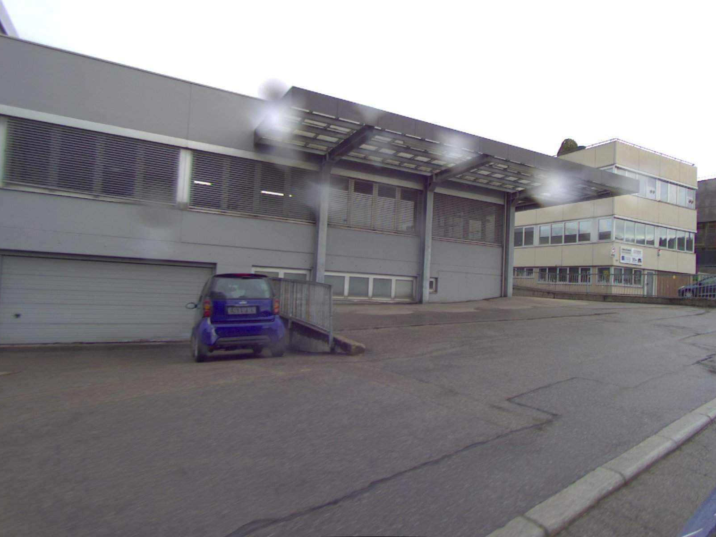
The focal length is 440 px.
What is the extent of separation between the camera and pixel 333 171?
16.2 m

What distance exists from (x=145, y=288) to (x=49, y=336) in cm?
263

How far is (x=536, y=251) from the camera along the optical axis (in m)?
33.9

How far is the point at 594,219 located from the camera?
97.3ft

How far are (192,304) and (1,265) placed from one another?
6812 millimetres

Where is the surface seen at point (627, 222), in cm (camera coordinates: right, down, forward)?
(2023, -329, 3239)

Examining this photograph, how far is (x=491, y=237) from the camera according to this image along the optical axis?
19.6 m

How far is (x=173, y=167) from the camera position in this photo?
1393 cm

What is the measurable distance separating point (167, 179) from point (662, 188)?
3716cm

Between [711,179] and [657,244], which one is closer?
[657,244]

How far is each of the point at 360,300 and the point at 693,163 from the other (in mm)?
30823

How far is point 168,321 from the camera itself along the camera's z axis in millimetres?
14019

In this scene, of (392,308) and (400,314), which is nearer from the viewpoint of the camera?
(400,314)

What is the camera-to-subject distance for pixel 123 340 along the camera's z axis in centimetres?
1349

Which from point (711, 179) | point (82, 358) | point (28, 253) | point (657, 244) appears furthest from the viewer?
point (711, 179)

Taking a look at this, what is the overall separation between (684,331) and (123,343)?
48.8 feet

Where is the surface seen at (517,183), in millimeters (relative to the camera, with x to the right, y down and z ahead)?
(6824, -3472, 18555)

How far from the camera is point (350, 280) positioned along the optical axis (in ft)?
54.7

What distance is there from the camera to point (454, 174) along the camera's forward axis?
16405mm

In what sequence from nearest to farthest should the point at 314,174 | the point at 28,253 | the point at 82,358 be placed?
the point at 82,358 → the point at 28,253 → the point at 314,174

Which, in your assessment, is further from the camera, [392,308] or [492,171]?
[492,171]

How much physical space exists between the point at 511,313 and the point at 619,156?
20.7 m

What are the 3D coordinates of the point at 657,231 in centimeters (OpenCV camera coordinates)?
(2120, -254, 3052)
